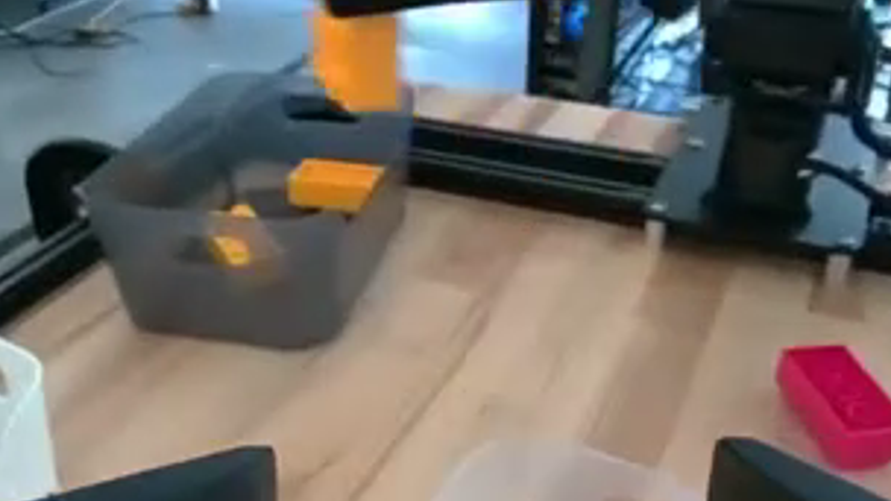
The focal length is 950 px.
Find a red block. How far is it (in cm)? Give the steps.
Location: (860, 429)
Endpoints: (788, 348), (886, 461)
Apparent size = sqrt((886 - 788)^2 + (461 - 348)^2) = 150 px
Real size ≈ 7.1 cm
Distance from the camera = focal length * real size / apparent size = 950 * 7.1 / 150 = 45.0 cm
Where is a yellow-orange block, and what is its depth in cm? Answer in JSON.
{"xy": [332, 183], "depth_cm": 60.9}
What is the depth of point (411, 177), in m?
0.668
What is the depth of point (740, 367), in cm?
48.8
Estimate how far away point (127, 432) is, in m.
0.457
